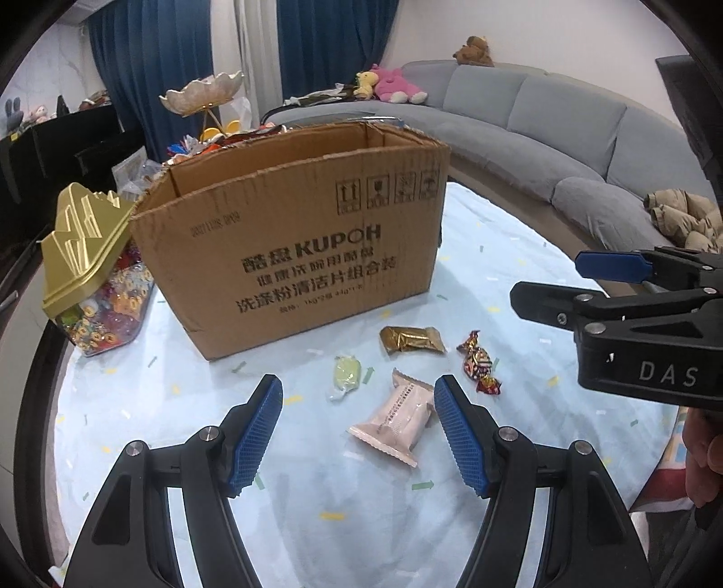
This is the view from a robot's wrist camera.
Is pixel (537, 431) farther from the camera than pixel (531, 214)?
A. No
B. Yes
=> A. No
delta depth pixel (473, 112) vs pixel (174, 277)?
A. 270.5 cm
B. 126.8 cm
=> B. 126.8 cm
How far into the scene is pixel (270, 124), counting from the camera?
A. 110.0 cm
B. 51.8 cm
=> B. 51.8 cm
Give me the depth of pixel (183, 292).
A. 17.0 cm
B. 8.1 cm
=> A. 17.0 cm
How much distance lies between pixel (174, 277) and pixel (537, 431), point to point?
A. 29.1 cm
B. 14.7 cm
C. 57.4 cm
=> A. 29.1 cm
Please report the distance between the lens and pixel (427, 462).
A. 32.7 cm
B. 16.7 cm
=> B. 16.7 cm
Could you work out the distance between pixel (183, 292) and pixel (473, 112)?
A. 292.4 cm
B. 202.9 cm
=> B. 202.9 cm
